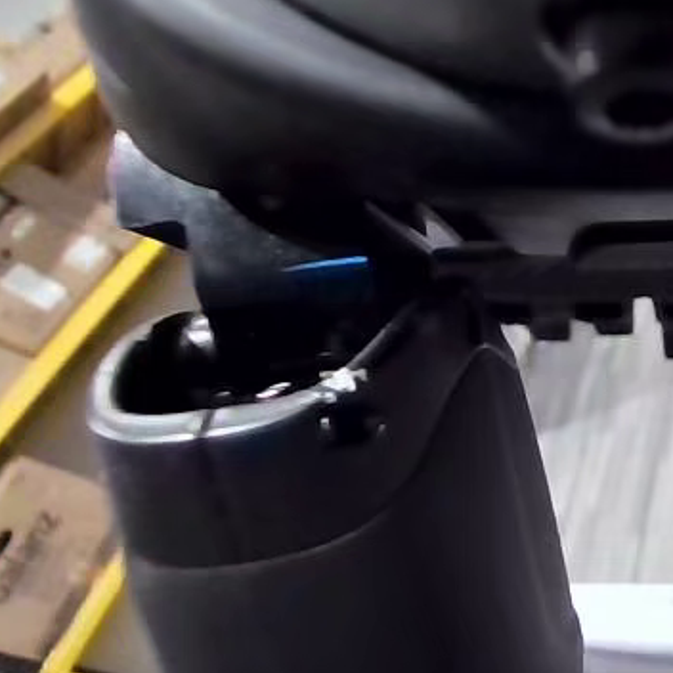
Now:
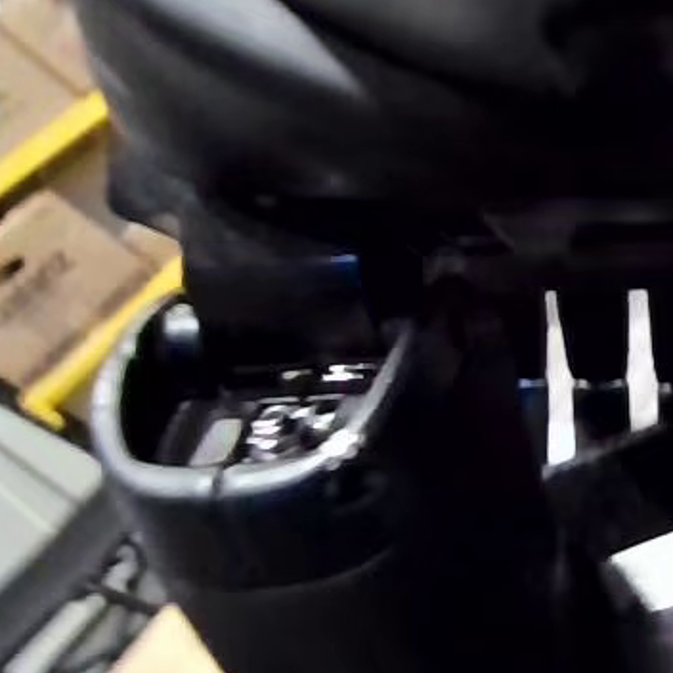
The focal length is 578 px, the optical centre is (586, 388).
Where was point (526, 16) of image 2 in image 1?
on the gripper
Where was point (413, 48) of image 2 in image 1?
on the gripper
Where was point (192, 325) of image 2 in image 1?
on the gripper
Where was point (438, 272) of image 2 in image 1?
on the gripper
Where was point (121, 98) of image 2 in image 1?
on the gripper
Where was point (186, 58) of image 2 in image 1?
on the gripper
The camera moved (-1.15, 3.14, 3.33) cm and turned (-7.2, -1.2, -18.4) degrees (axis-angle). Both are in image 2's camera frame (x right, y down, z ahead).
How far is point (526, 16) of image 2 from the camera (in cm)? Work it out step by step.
Same point in image 1: it moves with the camera, so can't triangulate
Estimated depth ≈ 4.4 cm
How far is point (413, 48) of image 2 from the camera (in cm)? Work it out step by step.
Same point in image 1: it moves with the camera, so can't triangulate
Estimated depth ≈ 4.5 cm
